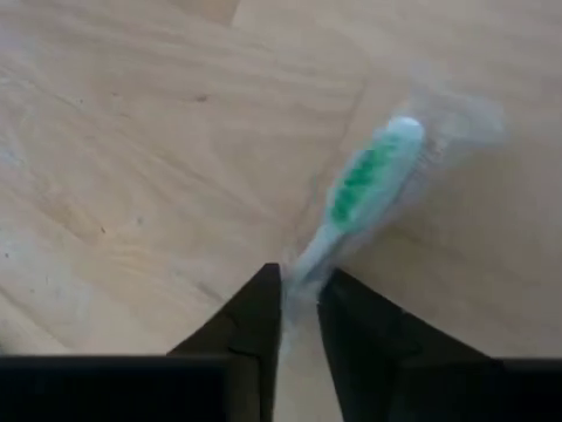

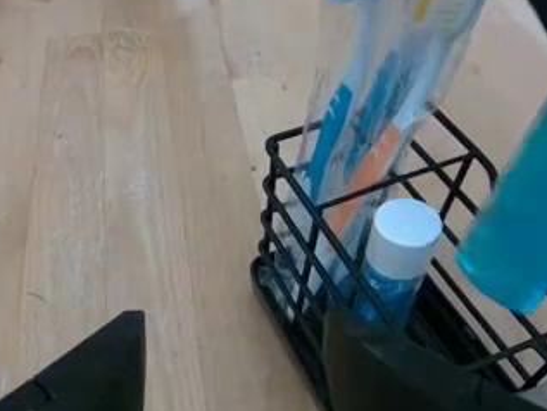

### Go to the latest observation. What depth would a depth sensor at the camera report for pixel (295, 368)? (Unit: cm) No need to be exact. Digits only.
27

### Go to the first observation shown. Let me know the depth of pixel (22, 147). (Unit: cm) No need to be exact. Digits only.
13

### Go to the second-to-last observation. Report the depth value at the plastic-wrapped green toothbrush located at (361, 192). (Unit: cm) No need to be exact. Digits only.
9

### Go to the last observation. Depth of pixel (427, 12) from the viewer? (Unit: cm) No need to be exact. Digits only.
18

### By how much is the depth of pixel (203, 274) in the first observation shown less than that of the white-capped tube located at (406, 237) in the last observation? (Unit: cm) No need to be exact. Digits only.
9

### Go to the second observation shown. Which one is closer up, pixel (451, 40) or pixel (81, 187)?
pixel (451, 40)

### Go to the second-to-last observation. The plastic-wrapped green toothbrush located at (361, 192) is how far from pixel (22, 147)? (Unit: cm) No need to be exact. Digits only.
12

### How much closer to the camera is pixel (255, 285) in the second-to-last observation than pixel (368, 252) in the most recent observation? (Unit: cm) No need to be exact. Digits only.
12

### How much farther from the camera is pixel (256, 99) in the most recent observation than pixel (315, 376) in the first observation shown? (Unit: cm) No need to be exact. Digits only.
31

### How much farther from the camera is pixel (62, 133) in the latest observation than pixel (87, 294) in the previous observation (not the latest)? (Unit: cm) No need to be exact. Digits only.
25

